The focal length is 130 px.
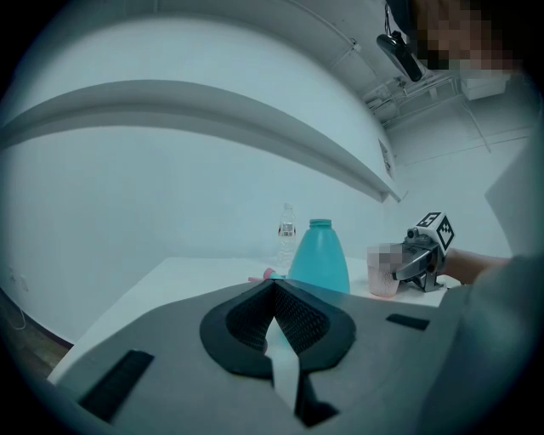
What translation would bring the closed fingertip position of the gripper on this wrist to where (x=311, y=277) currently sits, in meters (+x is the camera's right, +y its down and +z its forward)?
(0.030, 0.005, 0.007)

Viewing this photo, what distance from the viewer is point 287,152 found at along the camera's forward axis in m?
0.749

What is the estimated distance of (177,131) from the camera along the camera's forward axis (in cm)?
46.8

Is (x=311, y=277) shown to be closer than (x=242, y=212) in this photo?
Yes

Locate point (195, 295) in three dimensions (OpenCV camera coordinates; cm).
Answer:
(-14.3, 14.3, 19.5)

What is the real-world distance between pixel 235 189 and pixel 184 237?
12.44 inches

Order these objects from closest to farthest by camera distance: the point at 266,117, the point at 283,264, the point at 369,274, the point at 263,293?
the point at 263,293, the point at 369,274, the point at 283,264, the point at 266,117

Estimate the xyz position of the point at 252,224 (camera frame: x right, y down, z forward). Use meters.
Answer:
(-0.096, 0.032, 0.621)

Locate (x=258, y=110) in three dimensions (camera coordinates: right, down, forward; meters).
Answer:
(-0.071, -0.559, 0.547)

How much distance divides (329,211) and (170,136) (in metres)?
1.053

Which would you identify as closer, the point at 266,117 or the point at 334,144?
the point at 266,117

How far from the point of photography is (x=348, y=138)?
34.02 inches

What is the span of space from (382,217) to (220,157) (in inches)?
76.46

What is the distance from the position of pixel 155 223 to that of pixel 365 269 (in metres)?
0.847

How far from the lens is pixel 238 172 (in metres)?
0.603

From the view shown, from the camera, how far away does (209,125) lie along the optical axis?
54.1 centimetres

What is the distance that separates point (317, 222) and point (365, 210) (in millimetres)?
1376

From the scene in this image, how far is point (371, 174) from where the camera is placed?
42.10 inches

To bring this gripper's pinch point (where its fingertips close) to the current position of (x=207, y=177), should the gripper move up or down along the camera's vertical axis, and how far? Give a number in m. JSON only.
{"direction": "up", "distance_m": 0.241}

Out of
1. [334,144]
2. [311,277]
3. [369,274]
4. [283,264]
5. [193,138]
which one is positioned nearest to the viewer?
[311,277]

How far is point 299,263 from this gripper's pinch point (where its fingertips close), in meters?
0.030

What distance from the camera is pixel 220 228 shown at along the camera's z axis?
0.550 m

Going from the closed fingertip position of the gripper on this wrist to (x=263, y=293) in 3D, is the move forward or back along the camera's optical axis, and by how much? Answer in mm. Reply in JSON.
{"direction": "back", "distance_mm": 20}

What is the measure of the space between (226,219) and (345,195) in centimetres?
96.0

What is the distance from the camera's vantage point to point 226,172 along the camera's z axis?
57.6cm

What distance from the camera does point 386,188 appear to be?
1.311 m

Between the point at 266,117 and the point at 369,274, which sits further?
the point at 266,117
